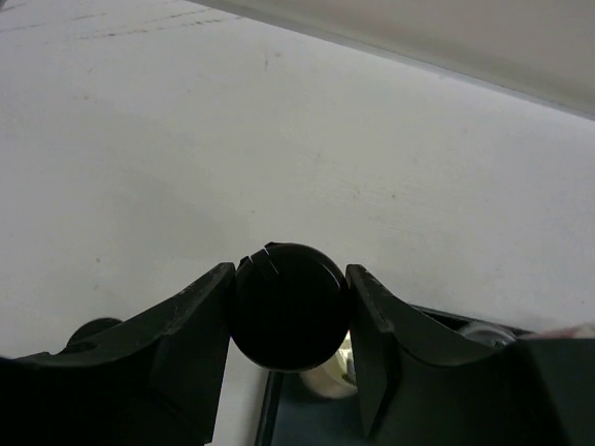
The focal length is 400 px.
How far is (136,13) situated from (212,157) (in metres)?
0.21

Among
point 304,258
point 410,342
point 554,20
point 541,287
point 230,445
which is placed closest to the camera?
point 410,342

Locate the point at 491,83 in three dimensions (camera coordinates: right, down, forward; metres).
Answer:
(0.262, -0.189, 0.538)

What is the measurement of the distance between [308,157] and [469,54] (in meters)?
0.28

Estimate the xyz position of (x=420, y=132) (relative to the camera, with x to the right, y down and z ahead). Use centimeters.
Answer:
(14.7, -10.8, 48.0)

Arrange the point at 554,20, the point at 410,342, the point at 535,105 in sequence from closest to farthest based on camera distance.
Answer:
the point at 410,342
the point at 554,20
the point at 535,105

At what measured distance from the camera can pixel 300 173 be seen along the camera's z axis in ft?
1.40

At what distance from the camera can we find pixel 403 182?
446mm

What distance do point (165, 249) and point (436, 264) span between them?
27.0cm

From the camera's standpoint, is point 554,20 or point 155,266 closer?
point 155,266

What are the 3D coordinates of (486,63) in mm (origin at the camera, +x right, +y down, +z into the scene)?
(255, -215, 538)

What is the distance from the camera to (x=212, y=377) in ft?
0.38

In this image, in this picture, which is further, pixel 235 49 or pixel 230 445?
pixel 235 49

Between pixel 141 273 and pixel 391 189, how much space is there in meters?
0.27

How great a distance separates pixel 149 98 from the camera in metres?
0.43

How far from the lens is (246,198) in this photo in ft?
1.33

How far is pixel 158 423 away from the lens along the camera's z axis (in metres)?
0.08

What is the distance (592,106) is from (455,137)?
244mm

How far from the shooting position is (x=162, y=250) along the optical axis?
370mm

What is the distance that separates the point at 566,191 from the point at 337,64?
1.054 feet

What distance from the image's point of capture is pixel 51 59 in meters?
0.43

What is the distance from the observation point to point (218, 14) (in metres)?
0.50

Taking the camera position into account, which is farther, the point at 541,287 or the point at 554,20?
the point at 554,20
